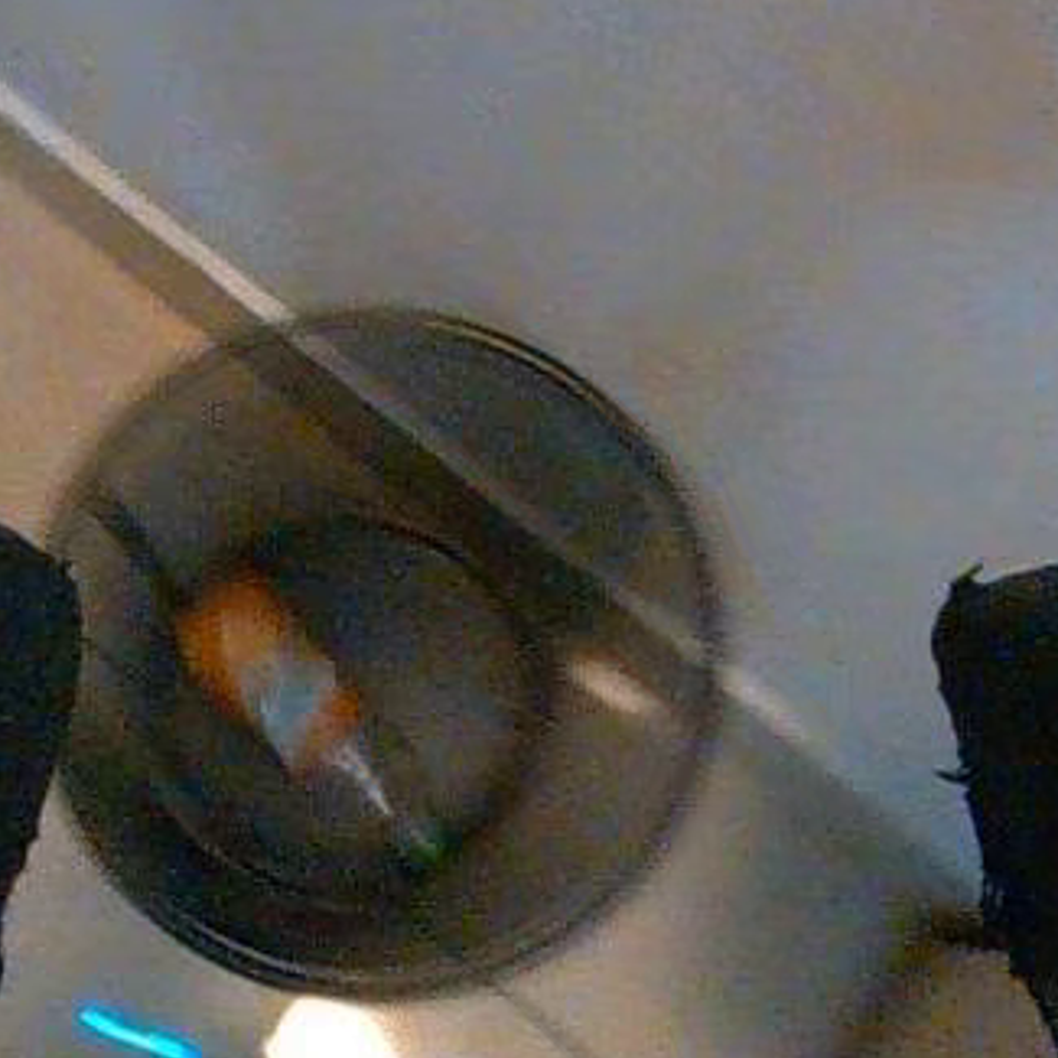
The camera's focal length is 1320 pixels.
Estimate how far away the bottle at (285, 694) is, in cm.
70.7
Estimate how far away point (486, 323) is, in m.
0.52
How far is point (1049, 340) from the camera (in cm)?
32.2
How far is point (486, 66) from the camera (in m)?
0.40
